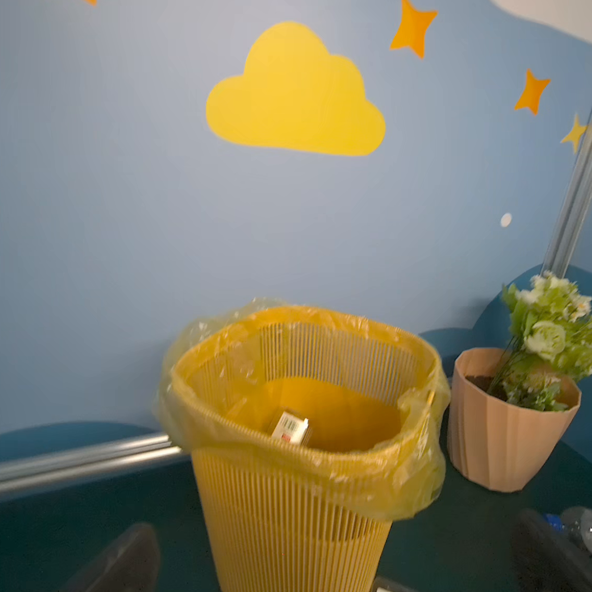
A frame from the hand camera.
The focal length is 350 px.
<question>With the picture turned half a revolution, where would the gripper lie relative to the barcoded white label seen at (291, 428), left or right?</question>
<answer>left</answer>
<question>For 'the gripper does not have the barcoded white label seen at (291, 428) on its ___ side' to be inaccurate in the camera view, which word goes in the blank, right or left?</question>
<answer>left</answer>
